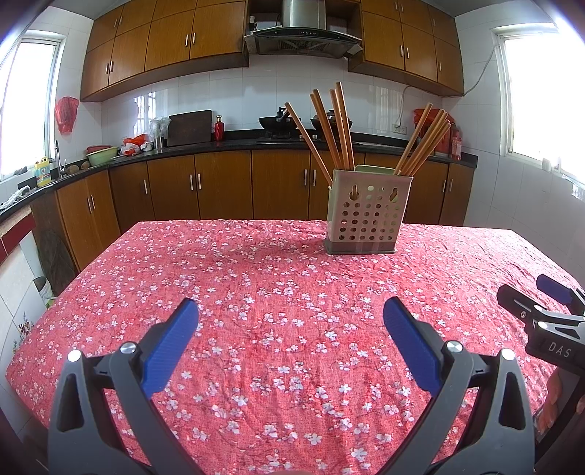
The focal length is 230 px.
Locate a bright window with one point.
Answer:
(540, 95)

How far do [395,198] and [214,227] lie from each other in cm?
35.8

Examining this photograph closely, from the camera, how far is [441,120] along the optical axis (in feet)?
0.814

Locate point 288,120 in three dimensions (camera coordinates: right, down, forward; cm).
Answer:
(-2.1, -80.8, 139.1)

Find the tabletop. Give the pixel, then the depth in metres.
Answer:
(227,292), 0.279 metres

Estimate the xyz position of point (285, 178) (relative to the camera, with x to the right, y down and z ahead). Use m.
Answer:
(-0.039, -0.394, 1.423)

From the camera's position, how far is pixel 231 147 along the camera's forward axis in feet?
4.263

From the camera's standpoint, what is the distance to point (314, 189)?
4.836ft

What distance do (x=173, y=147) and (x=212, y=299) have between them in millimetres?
1769

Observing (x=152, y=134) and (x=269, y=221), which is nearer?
(x=269, y=221)

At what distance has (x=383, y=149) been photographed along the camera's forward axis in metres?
1.384

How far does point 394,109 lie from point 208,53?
171.0cm

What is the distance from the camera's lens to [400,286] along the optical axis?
0.292 meters

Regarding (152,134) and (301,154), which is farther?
(152,134)

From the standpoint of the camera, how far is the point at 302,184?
144.9 cm

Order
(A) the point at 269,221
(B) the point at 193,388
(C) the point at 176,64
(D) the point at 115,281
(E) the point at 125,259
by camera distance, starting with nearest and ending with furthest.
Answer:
(B) the point at 193,388 < (D) the point at 115,281 < (E) the point at 125,259 < (A) the point at 269,221 < (C) the point at 176,64

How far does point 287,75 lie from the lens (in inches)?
61.83

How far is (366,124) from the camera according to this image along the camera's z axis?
5.912 ft

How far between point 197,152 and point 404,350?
4.917 ft

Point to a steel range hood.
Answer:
(303, 33)
